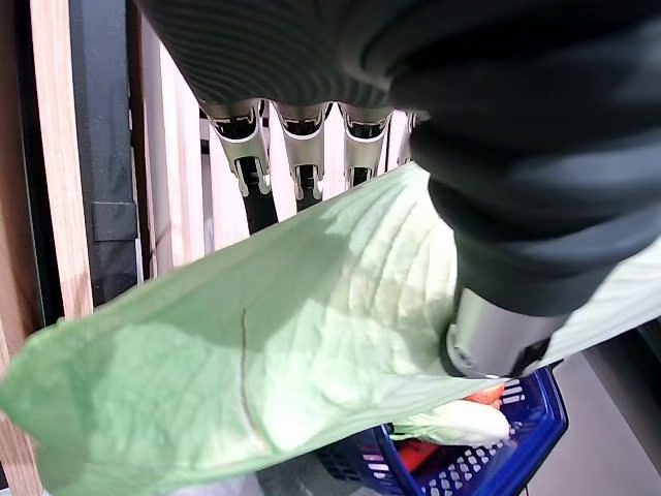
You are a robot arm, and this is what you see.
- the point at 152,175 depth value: 24.1 cm
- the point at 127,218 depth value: 24.5 cm
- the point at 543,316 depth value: 6.6 cm
